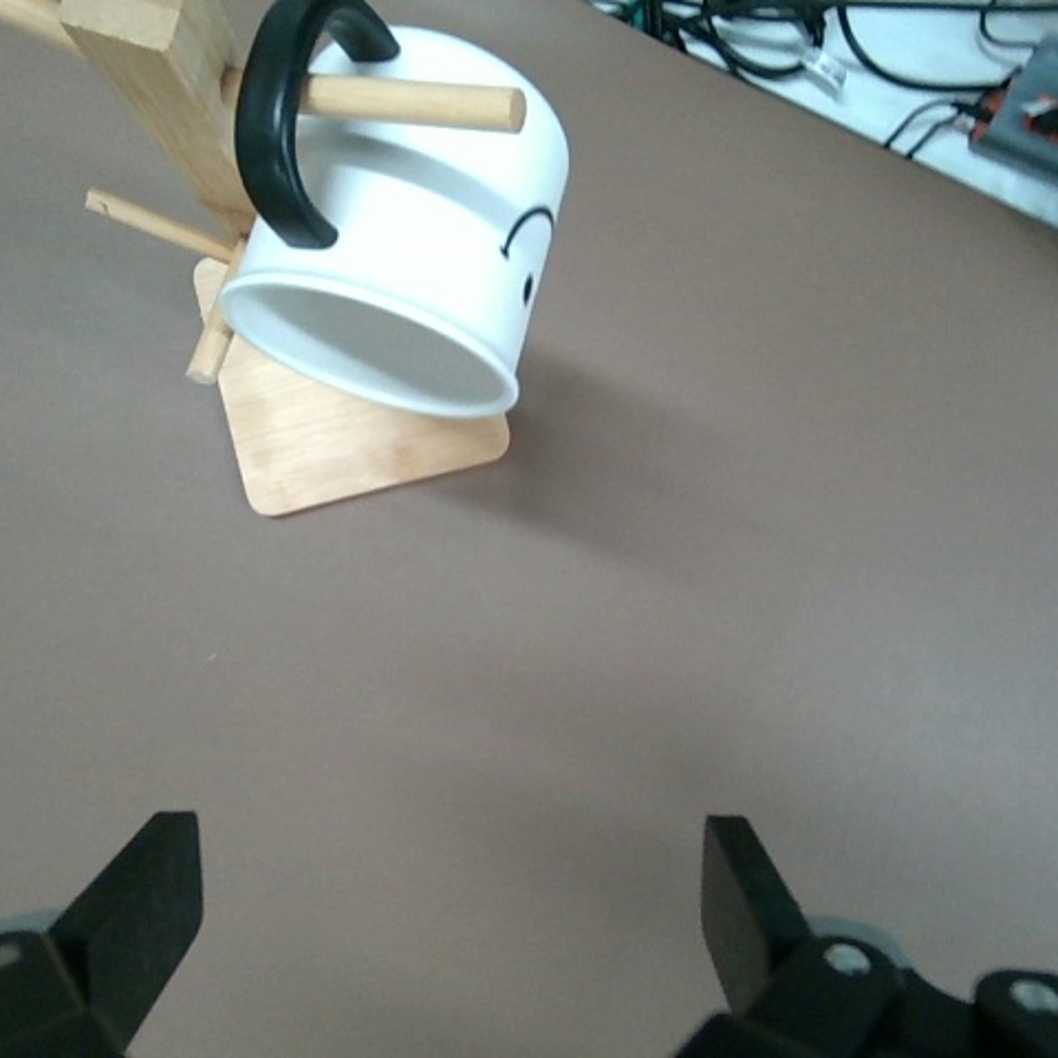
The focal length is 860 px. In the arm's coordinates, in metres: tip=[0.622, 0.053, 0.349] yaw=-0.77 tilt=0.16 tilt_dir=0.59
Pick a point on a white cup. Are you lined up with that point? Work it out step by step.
White cup: at (450, 230)
Going straight down, the gripper lands at: (471, 679)
Offset right in the picture ≈ 0.000 m
Offset up in the picture ≈ 0.151 m
Picture right, in the arm's axes = (cos(yaw), sin(yaw)) = (cos(-0.77), sin(-0.77)) = (0.718, -0.696)
Picture up, in the arm's axes = (-sin(yaw), cos(yaw)) = (0.696, 0.718)
Move = offset right × picture right + offset up × picture up = 0.000 × (0.718, -0.696) + 0.151 × (0.696, 0.718) = (0.105, 0.108) m
Target = tip + move = (0.622, 0.053) + (0.105, 0.108) = (0.727, 0.161) m
Length of the move = √(0.105² + 0.108²) = 0.151 m
Lined up (within 0.02 m)? 0.151 ≥ 0.02, so no
